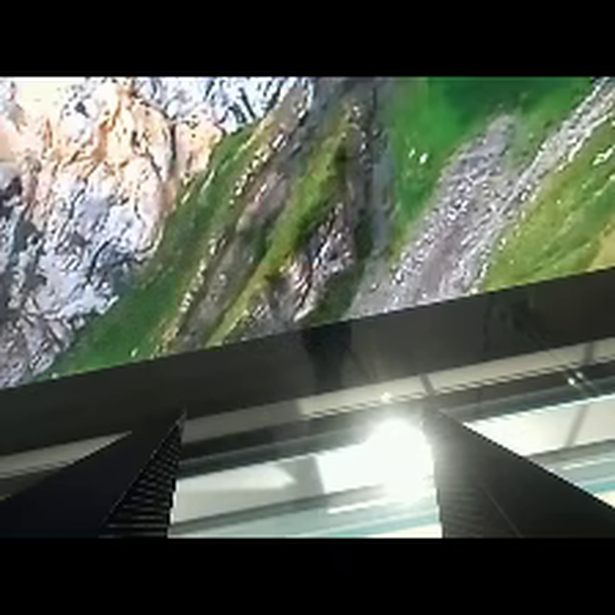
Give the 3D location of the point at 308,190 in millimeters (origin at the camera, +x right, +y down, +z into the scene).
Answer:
(11, -62, 319)

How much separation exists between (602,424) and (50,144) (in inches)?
12.22

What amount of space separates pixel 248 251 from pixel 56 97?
0.116 meters

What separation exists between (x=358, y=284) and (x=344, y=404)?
0.065m

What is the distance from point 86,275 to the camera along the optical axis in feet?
1.100

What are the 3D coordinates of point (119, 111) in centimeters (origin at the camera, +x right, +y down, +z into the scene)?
(-8.0, -9.9, 31.4)

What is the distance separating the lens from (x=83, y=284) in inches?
13.24

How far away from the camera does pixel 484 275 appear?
32.6 cm

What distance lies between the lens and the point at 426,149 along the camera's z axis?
1.019ft

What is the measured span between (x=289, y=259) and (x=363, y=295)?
0.041 meters

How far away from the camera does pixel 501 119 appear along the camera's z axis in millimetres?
305

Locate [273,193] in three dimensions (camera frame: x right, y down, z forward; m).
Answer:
(-0.006, -0.061, 0.321)

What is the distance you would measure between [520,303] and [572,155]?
0.074m

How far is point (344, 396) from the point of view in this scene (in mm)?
344

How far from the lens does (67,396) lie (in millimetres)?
350

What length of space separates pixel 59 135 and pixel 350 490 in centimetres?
23.4

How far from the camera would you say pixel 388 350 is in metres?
0.337

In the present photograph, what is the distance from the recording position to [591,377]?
13.14 inches
